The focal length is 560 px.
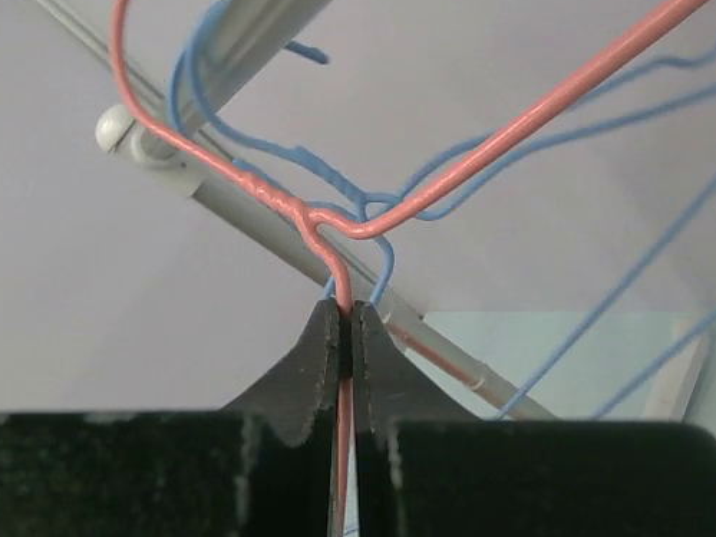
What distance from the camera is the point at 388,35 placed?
0.546 meters

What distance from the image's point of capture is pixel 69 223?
848 millimetres

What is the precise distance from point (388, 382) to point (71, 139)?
0.914 meters

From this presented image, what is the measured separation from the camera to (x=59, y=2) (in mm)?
819

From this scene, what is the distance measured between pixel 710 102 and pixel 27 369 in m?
0.886

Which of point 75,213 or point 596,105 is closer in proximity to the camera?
point 596,105

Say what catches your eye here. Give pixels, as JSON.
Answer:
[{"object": "hanger", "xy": [577, 82]}]

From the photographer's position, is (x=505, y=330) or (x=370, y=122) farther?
(x=505, y=330)

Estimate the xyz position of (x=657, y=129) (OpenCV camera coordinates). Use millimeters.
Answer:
(257, -119, 474)

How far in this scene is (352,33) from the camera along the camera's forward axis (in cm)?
56.9

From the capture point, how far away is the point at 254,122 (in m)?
0.818

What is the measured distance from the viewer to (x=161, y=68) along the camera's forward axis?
0.830 m

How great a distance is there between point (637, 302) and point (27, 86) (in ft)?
2.998

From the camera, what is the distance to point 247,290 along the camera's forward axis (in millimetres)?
980

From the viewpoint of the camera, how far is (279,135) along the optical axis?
81.4cm

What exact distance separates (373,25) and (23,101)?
23.28 inches

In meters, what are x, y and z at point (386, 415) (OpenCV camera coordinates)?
(0.004, 0.020, 0.077)

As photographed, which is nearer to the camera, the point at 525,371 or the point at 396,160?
the point at 396,160
